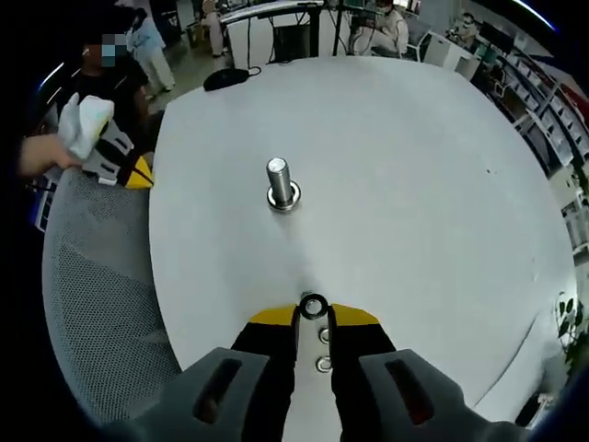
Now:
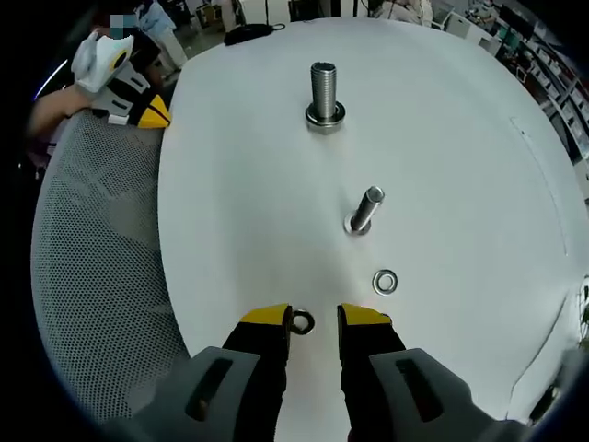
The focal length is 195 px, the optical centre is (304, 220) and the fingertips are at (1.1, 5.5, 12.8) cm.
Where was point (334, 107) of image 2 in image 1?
[290, 192]
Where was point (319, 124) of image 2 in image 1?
[278, 208]
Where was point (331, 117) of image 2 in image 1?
[289, 200]
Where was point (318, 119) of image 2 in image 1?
[277, 202]
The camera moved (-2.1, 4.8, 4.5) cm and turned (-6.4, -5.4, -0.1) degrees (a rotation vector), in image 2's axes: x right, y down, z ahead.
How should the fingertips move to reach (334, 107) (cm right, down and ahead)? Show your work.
Match in image 1: (290, 192)
Lens distortion: too large to triangulate
Estimated depth: about 14.8 cm
Right of the camera: about 2.6 cm
Down from the camera: about -9.9 cm
Offset = (right, down, depth) - fingertips = (2.6, -9.9, 14.8) - (1.1, 5.5, 12.8) = (1.5, -15.4, 2.0) cm
Would closing now pinch that exact spot? no
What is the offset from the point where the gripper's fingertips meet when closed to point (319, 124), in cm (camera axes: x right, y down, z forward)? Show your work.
Match in image 1: (278, 208)
Lens distortion: too large to triangulate
Estimated depth: about 15.7 cm
Right of the camera: about 1.3 cm
Down from the camera: about -8.5 cm
Offset = (right, down, depth) - fingertips = (1.3, -8.5, 15.7) - (1.1, 5.5, 12.8) = (0.2, -14.0, 2.9) cm
Would closing now pinch that exact spot? no
